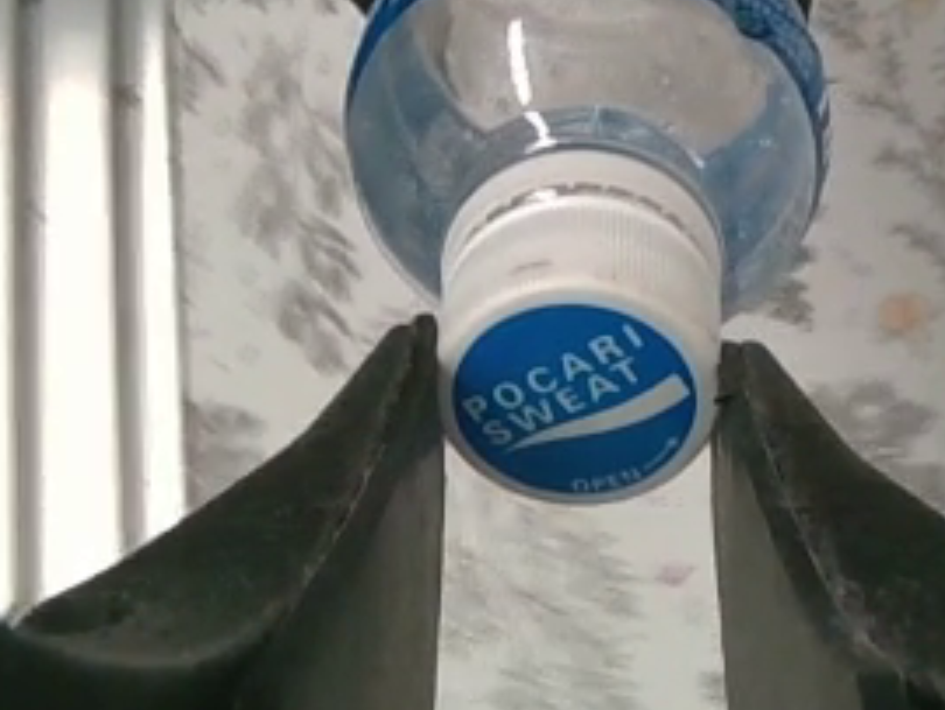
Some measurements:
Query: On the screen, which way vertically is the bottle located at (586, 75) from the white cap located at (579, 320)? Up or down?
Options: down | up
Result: up
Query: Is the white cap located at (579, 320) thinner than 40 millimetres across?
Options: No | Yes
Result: Yes
